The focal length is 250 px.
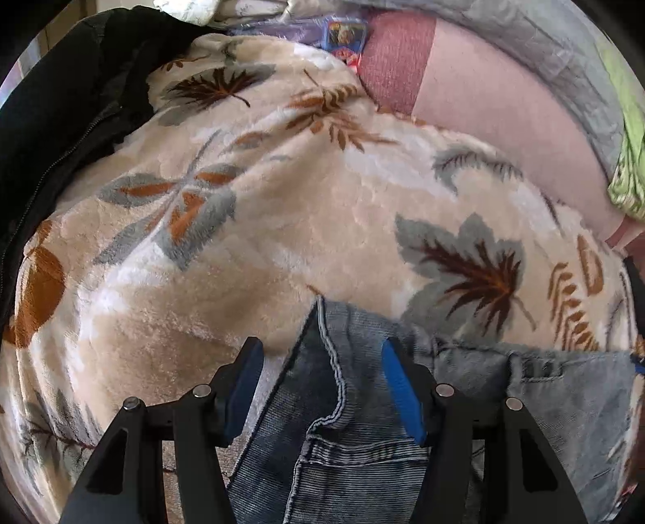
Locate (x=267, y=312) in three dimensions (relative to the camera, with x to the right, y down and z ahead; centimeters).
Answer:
(-2.9, 2.7, 13.0)

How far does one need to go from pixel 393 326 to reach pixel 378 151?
6.68 inches

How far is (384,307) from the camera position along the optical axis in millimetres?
146

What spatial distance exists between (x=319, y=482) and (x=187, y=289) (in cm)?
10.6

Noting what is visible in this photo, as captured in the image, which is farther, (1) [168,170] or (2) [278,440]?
(1) [168,170]

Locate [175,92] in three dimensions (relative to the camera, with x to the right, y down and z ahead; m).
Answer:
(-0.176, -0.209, 0.214)

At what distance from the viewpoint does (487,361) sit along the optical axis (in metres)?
0.122

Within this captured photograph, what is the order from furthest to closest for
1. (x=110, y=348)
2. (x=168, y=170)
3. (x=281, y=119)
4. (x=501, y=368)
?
(x=281, y=119) → (x=168, y=170) → (x=501, y=368) → (x=110, y=348)

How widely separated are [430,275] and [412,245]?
25 mm

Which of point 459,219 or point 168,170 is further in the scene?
point 459,219

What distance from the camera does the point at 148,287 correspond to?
0.094m

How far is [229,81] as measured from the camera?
0.229 m

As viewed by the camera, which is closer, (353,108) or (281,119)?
(281,119)

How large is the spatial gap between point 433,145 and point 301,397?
0.287 meters

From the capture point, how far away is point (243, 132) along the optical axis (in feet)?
0.622

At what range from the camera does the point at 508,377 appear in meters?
0.116

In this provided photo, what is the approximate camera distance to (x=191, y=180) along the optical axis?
0.149m

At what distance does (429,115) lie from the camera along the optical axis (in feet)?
0.985

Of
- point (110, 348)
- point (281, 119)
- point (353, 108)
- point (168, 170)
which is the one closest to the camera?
point (110, 348)

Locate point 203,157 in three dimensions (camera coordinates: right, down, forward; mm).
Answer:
(-96, -87, 177)

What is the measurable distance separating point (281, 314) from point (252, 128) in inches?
6.08

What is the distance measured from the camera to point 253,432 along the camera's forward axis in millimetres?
99

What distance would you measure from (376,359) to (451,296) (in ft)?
0.252
